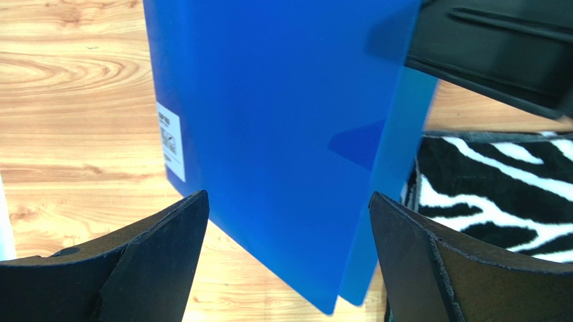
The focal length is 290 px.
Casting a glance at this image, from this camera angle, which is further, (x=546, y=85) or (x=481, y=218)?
(x=481, y=218)

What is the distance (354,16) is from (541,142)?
12.10 inches

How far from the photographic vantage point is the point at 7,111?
328 millimetres

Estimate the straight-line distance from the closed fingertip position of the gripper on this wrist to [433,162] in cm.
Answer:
19.3

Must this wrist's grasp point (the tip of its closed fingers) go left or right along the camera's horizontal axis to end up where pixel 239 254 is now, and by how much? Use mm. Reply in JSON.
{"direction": "left", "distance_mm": 62}

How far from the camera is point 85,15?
12.27 inches

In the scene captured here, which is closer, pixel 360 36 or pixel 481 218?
pixel 360 36

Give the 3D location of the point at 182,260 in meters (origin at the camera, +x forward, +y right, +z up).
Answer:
(0.113, -0.042, -0.038)

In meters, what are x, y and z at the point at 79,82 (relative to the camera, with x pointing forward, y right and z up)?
(0.323, -0.237, 0.091)

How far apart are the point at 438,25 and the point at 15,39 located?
42.0cm

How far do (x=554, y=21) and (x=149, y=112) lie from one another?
34.0 centimetres

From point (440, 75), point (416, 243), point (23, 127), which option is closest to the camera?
point (416, 243)

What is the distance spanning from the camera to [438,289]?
3.18 inches

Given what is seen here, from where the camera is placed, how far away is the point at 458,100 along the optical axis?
1.070 feet

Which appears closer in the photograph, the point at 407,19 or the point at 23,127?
the point at 407,19

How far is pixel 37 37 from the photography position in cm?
31.5

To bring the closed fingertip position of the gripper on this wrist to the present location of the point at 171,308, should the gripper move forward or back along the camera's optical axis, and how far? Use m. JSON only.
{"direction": "back", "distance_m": 0.046}

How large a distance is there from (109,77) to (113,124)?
0.175ft

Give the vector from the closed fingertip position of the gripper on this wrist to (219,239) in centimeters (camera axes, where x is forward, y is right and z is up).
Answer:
(20.4, -8.6, -7.3)

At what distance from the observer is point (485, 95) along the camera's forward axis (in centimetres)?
10.9

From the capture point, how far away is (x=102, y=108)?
32.8 centimetres

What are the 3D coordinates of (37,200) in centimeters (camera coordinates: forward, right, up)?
(34.4, -30.4, -4.4)

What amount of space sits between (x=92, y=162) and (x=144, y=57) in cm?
13.6

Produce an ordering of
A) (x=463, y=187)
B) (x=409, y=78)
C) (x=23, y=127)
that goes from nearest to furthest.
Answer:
1. (x=409, y=78)
2. (x=463, y=187)
3. (x=23, y=127)

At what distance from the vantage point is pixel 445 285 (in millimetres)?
77

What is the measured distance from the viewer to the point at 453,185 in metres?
0.28

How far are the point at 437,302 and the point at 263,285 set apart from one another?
312 millimetres
